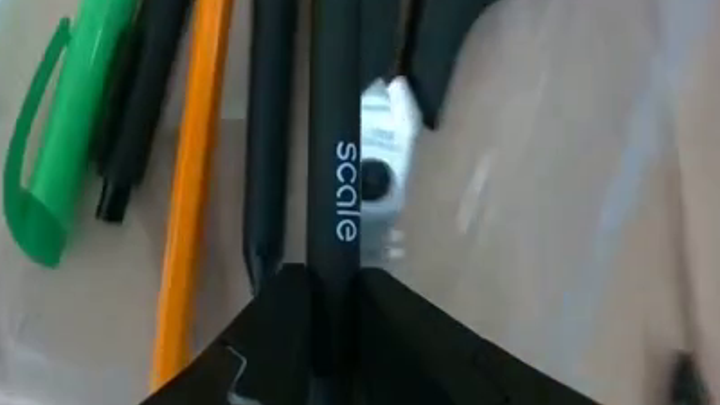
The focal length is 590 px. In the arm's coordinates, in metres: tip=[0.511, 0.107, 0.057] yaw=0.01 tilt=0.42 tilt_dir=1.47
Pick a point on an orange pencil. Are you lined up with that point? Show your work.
Orange pencil: at (195, 114)
Where the gripper would land: (334, 291)
Error right in the image ~ -0.029 m
Error up in the image ~ 0.036 m
Image right, in the arm's axes = (cos(yaw), sin(yaw)) = (cos(0.01), sin(0.01)) = (1.000, 0.010)
Image up, in the arm's axes = (-sin(yaw), cos(yaw)) = (-0.010, 1.000)
Move = error right * image right + error up * image up = -0.029 * (1.000, 0.010) + 0.036 * (-0.010, 1.000) = (-0.029, 0.036) m
Goal = tip + move = (0.511, 0.107) + (-0.029, 0.036) = (0.482, 0.143) m
Distance to move = sqrt((-0.029)**2 + 0.036**2) = 0.046 m
Lined up (within 0.02 m)? 0.046 >= 0.02, so no
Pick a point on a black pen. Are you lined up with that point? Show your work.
Black pen: at (330, 245)
Where the gripper would land: (334, 291)
Error right in the image ~ -0.002 m
Error up in the image ~ 0.008 m
Image right, in the arm's axes = (cos(yaw), sin(yaw)) = (cos(0.01), sin(0.01)) = (1.000, 0.010)
Image up, in the arm's axes = (-sin(yaw), cos(yaw)) = (-0.010, 1.000)
Move = error right * image right + error up * image up = -0.002 * (1.000, 0.010) + 0.008 * (-0.010, 1.000) = (-0.002, 0.008) m
Goal = tip + move = (0.511, 0.107) + (-0.002, 0.008) = (0.509, 0.115) m
Distance to move = sqrt((-0.002)**2 + 0.008**2) = 0.008 m
Lined up (within 0.02 m)? 0.008 < 0.02, so yes
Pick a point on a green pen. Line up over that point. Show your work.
Green pen: at (87, 60)
Where the gripper would land: (334, 291)
Error right in the image ~ -0.053 m
Error up in the image ~ 0.050 m
Image right, in the arm's axes = (cos(yaw), sin(yaw)) = (cos(0.01), sin(0.01)) = (1.000, 0.010)
Image up, in the arm's axes = (-sin(yaw), cos(yaw)) = (-0.010, 1.000)
Move = error right * image right + error up * image up = -0.053 * (1.000, 0.010) + 0.050 * (-0.010, 1.000) = (-0.053, 0.049) m
Goal = tip + move = (0.511, 0.107) + (-0.053, 0.049) = (0.458, 0.156) m
Distance to move = sqrt((-0.053)**2 + 0.049**2) = 0.072 m
Lined up already (within 0.02 m)? 0.072 >= 0.02, so no
